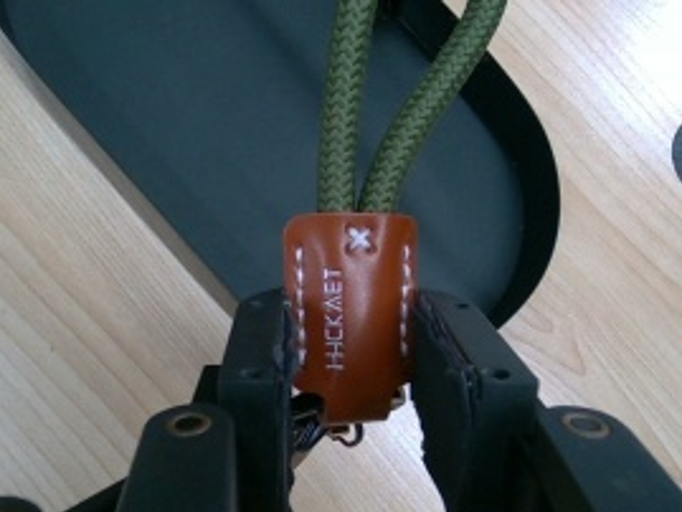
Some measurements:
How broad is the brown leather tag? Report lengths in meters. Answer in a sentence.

The estimated width of the brown leather tag is 0.020 metres.

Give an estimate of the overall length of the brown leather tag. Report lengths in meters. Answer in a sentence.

At full length, the brown leather tag measures close to 0.036 metres.

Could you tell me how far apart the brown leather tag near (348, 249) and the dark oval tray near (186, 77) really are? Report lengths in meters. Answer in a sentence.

Measured point to point, the brown leather tag near (348, 249) and the dark oval tray near (186, 77) are 0.201 metres apart.

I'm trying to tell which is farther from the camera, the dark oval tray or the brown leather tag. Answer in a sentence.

As for the dark oval tray and the brown leather tag, the farther away is the dark oval tray.

